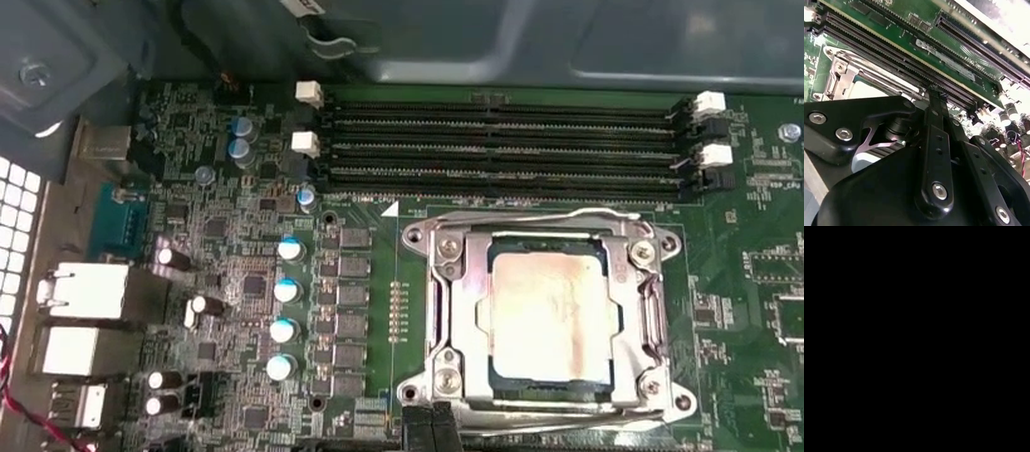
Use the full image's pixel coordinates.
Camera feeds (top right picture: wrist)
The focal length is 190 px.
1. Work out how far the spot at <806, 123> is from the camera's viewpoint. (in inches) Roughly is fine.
3 in.
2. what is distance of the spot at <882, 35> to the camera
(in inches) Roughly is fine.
4 in.
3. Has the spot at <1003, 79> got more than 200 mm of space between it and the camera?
No.
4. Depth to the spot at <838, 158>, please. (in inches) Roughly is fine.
3 in.
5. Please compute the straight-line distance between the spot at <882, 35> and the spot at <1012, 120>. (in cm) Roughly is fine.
14 cm.
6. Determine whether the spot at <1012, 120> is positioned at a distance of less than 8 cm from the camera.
No.
